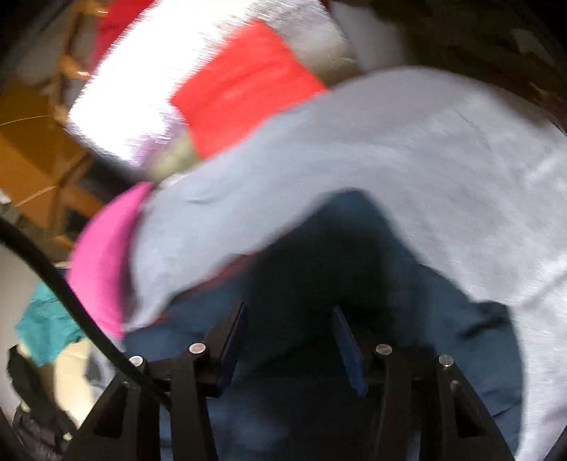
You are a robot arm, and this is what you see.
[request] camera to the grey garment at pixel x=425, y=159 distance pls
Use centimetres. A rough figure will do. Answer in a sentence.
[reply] The distance between the camera and the grey garment at pixel x=425, y=159 comes out to 19 centimeters.
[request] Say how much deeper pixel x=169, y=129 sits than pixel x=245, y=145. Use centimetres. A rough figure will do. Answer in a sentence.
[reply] The camera's distance to pixel x=169, y=129 is greater than its distance to pixel x=245, y=145 by 19 centimeters.
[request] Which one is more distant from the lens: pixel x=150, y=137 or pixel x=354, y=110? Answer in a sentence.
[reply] Seen from the camera, of pixel x=150, y=137 and pixel x=354, y=110 the further one is pixel x=150, y=137.
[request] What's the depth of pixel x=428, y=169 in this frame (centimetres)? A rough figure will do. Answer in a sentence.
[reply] Looking through the camera, pixel x=428, y=169 is about 18 centimeters away.
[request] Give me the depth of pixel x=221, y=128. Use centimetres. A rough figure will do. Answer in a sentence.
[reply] The scene depth at pixel x=221, y=128 is 50 centimeters.
